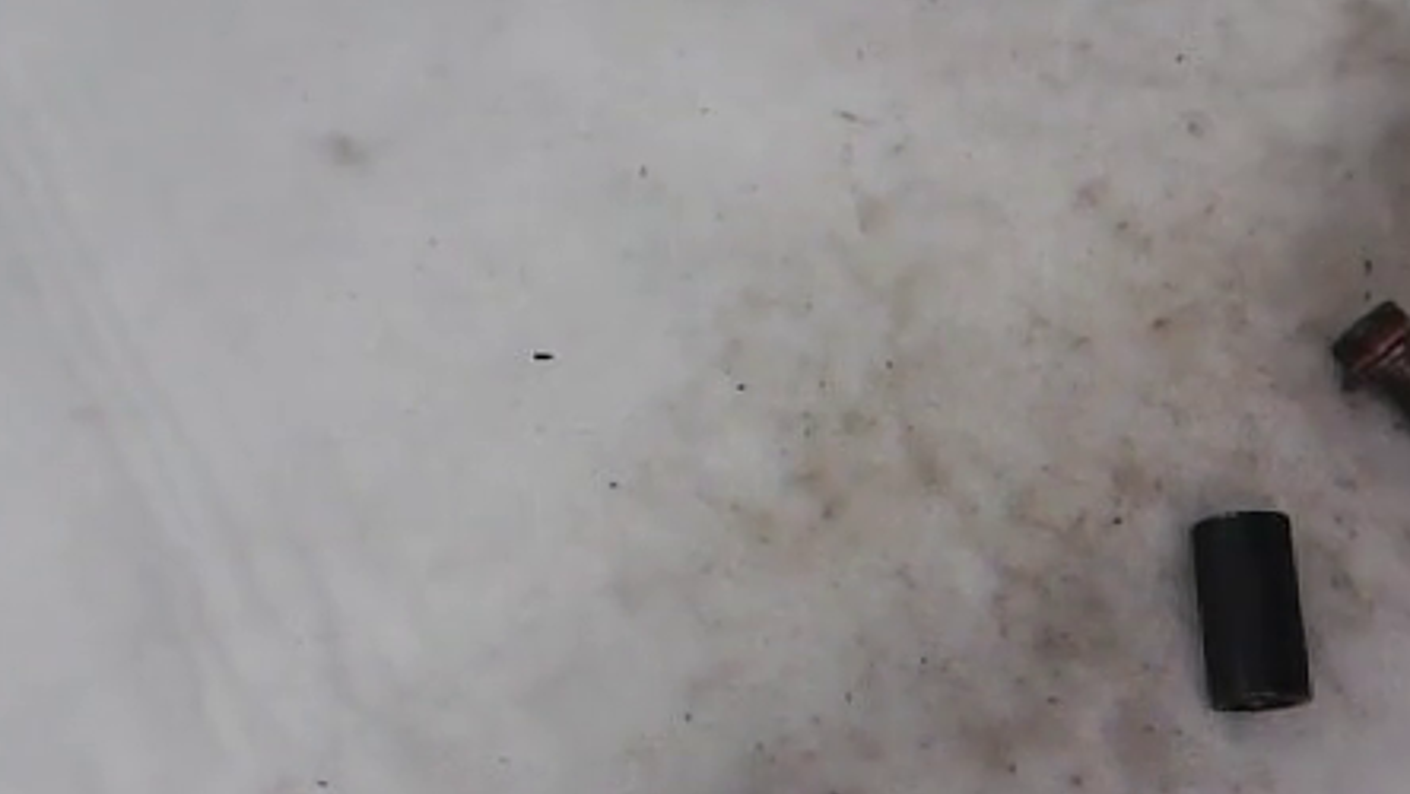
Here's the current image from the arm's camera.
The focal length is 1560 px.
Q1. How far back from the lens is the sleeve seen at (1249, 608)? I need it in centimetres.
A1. Roughly 27.6 centimetres.

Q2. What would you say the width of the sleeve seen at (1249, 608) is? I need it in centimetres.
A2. Maybe 1.8 centimetres.

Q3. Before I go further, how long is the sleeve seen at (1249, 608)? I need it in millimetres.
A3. About 35 millimetres.

